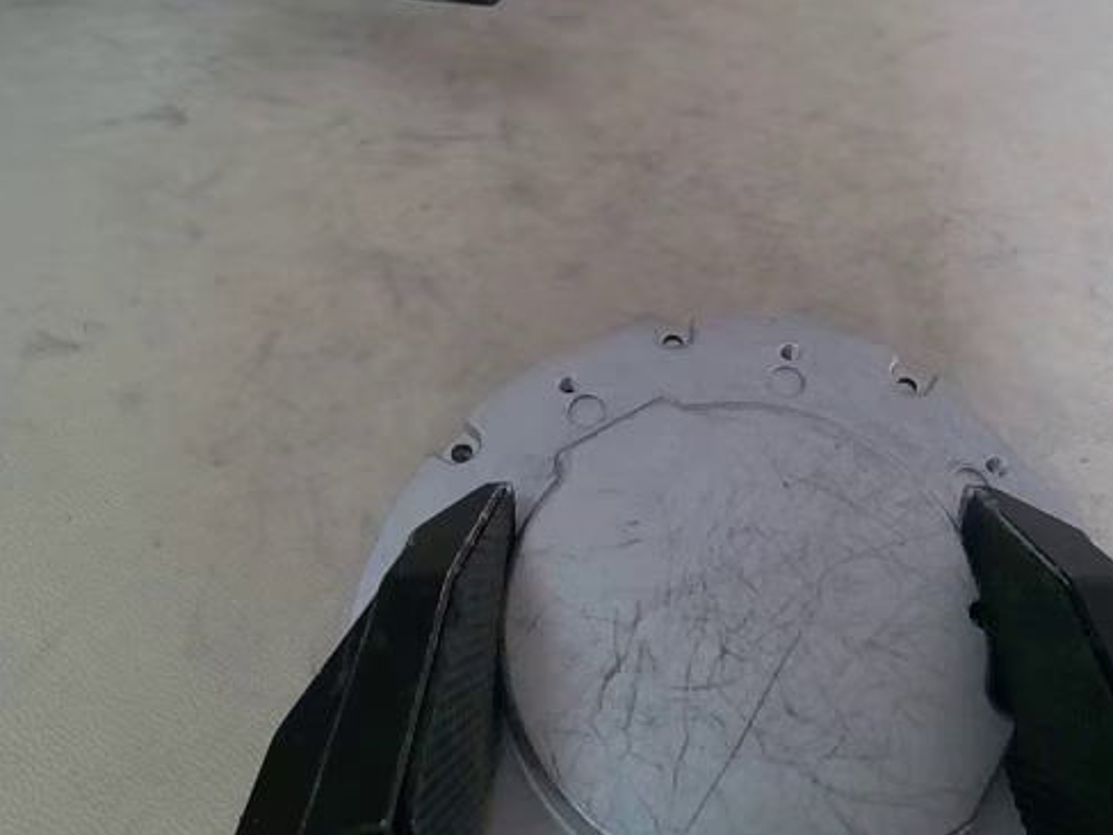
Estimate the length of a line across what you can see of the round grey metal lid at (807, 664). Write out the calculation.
Physical span ~ 7.2 cm
Edges: (530, 372), (965, 830)
Span in the image = sqrt((965 - 530)**2 + (830 - 372)**2) = 632 px
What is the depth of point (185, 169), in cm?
16.9
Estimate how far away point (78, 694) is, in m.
0.109
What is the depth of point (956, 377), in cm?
13.6
